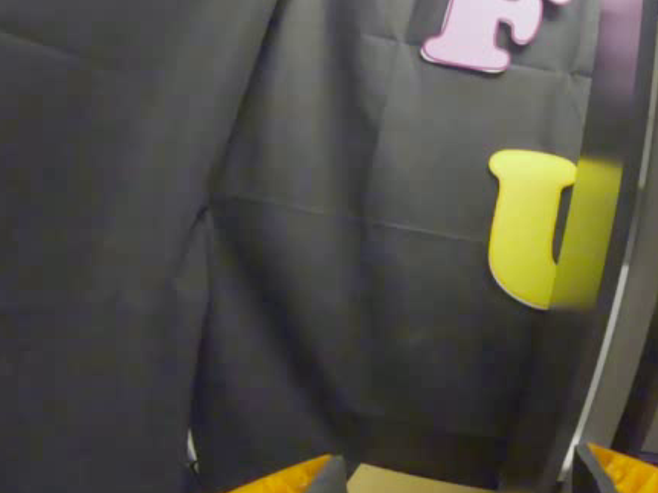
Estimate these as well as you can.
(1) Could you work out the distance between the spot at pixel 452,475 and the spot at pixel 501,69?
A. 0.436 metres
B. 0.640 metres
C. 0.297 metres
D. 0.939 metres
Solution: D. 0.939 metres
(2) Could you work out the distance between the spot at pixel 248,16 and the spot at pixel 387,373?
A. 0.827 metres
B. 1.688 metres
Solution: A. 0.827 metres
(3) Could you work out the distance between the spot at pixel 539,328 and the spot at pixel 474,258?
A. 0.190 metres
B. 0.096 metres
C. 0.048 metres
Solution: A. 0.190 metres
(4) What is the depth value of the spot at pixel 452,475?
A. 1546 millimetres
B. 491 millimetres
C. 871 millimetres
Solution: C. 871 millimetres
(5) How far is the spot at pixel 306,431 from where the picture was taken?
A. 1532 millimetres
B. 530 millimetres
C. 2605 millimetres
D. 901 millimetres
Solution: D. 901 millimetres
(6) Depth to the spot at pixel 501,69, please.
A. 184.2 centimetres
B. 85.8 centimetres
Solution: B. 85.8 centimetres
